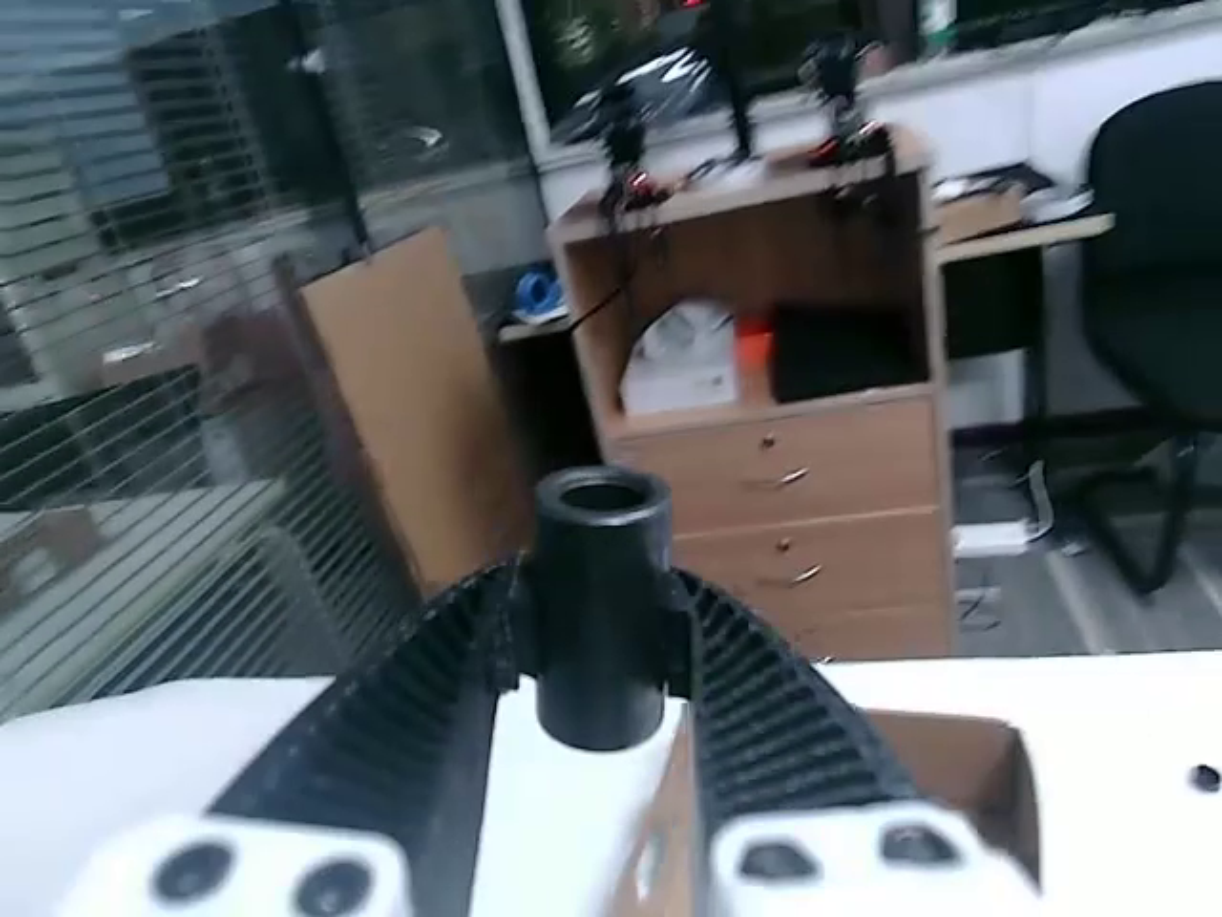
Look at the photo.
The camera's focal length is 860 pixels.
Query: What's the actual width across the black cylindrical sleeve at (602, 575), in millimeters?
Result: About 19 millimeters
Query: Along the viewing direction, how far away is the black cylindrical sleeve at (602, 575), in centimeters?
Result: About 12.9 centimeters
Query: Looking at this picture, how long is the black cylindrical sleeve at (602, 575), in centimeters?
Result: About 4.6 centimeters
